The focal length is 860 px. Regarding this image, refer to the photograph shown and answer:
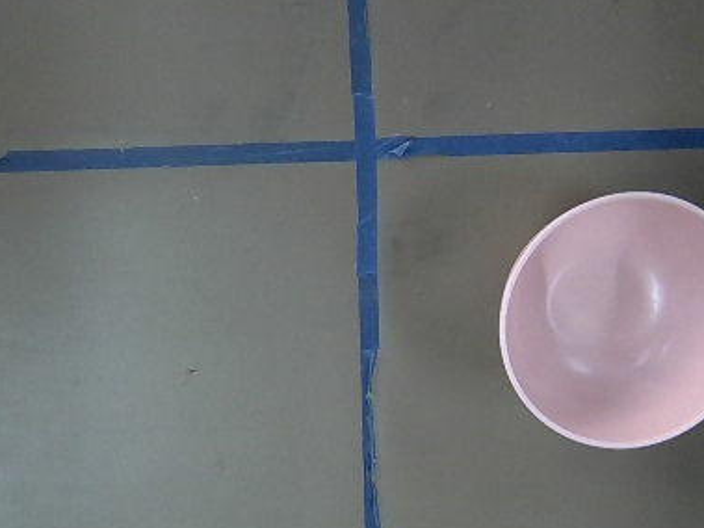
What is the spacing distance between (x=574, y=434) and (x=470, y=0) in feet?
0.692

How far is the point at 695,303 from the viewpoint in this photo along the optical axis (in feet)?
1.372

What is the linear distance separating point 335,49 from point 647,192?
0.170 metres

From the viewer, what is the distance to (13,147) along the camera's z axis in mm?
425

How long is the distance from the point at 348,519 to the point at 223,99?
0.225 m

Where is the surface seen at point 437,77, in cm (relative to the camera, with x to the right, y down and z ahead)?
(4.1, -8.9, 42.3)

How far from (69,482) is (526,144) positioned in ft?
0.957

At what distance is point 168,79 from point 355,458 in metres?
0.211

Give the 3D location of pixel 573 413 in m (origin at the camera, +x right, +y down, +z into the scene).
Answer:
(0.108, 0.073, 0.413)

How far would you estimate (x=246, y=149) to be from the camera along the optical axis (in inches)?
16.77

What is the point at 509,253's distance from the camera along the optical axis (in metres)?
0.437

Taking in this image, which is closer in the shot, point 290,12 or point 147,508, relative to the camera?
point 290,12

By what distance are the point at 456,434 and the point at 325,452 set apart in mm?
69

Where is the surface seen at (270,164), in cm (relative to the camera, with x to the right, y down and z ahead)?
(-4.0, -4.8, 42.7)

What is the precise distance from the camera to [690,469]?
1.490 ft

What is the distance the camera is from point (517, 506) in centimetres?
45.6

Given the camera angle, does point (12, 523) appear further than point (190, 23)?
Yes

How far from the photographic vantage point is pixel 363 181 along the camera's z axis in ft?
1.408

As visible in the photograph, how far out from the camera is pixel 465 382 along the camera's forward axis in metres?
0.446

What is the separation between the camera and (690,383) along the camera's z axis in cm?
41.4

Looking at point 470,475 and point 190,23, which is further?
point 470,475
